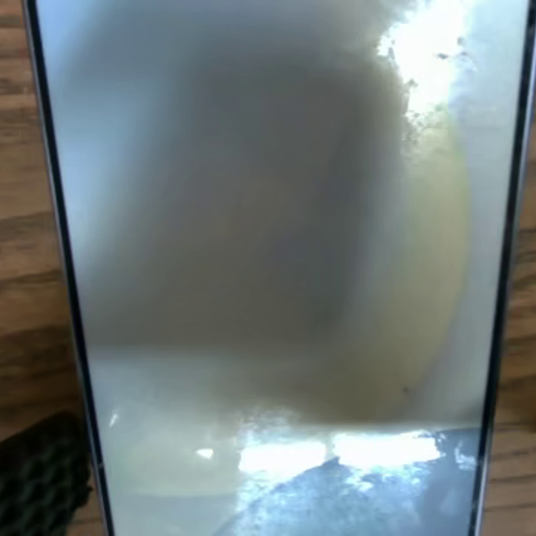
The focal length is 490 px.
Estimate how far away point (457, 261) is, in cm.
9.0
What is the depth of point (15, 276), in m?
0.089
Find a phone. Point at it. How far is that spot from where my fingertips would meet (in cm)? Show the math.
Where the fingertips would meet: pixel (301, 440), depth ≈ 9.5 cm
Phone: pixel (286, 136), depth ≈ 8.3 cm
Ahead = object depth − fingertip depth = 8.3 − 9.5 = -1.2 cm
Right of the fingertips ≈ -0.2 cm
Down from the fingertips ≈ -5.6 cm
Straight-line distance = √(ahead² + right² + down²) = √((-1.2)² + (-0.2)² + (-5.6)²) = 5.7 cm
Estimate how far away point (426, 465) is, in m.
0.102
